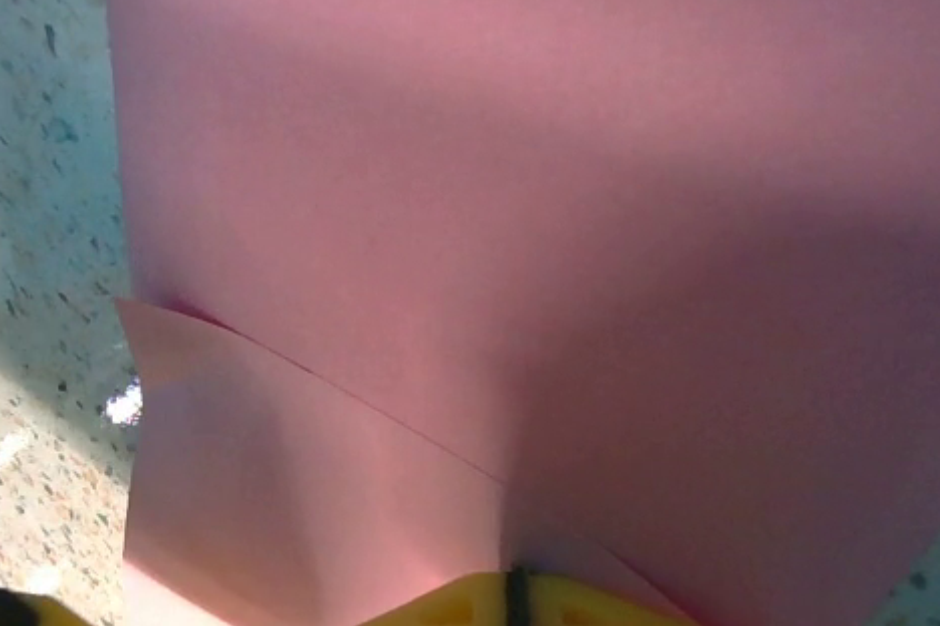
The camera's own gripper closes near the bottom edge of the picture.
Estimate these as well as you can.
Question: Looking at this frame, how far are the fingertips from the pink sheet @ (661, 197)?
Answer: 5.4cm.

